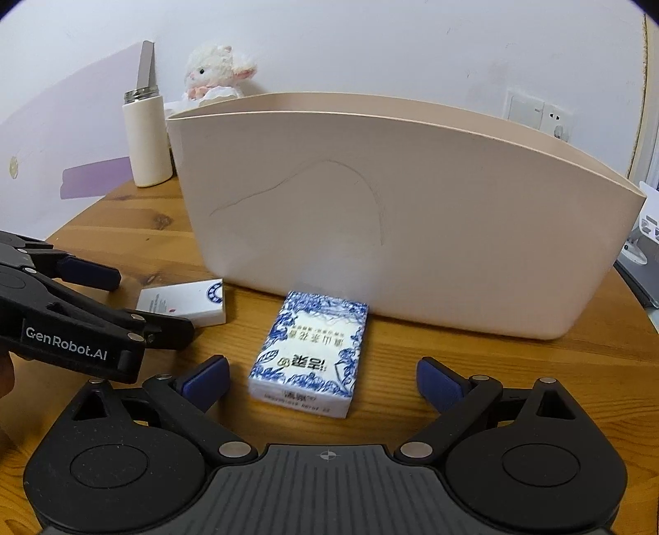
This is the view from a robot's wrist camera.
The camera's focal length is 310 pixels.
Operator: would the floral packet be more than 30 millimeters across
Robot: yes
Operator: What's the length of the vector from the white box at x=185, y=303 to the bin at x=396, y=214? Reply in plain English.
Robot: Around 131 millimeters, point to point.
